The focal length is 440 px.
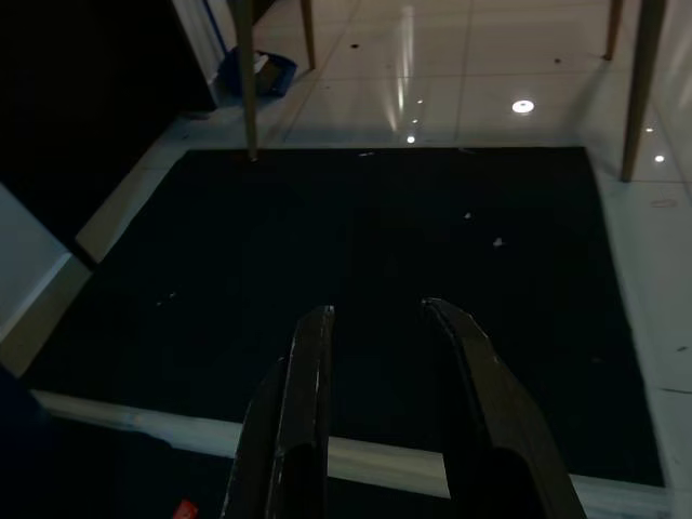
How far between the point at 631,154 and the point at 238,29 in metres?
1.045

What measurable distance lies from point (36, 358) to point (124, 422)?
0.337 m

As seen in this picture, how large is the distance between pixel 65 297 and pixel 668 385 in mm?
1358

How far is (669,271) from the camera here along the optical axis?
91.5cm

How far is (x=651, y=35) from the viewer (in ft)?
2.971

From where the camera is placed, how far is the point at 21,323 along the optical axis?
104.8 cm

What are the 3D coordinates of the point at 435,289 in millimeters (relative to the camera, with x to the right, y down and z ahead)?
(195, 81, 977)

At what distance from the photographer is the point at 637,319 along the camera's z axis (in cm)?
85.9

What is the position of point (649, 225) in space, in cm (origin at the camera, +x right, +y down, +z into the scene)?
(68.7, -6.1, 100.0)

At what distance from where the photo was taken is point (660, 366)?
0.798 meters

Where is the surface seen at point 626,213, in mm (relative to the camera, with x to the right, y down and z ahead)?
(657, -91, 1035)

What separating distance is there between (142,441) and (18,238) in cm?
56.7

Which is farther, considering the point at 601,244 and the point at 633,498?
the point at 601,244

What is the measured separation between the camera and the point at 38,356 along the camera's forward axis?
1.069 meters

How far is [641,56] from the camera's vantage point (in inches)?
36.74

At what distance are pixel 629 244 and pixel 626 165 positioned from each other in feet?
0.749

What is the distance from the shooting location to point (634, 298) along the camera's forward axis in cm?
88.9

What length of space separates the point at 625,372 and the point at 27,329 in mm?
1302

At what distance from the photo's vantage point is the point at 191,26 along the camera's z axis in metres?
1.551

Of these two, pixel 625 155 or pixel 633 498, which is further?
pixel 625 155
